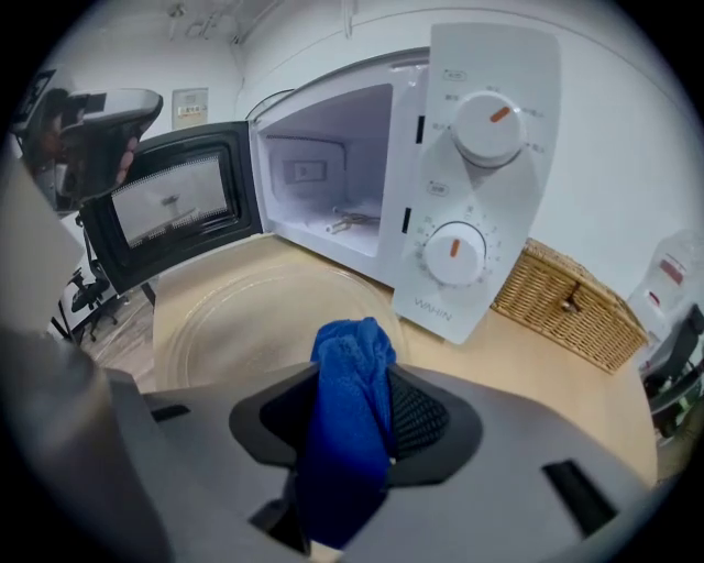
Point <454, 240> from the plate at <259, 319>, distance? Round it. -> Around 20 centimetres.
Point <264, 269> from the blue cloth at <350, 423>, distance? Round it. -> Around 24 centimetres.
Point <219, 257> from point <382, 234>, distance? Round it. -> Around 31 centimetres.
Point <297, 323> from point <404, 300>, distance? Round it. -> Around 11 centimetres.
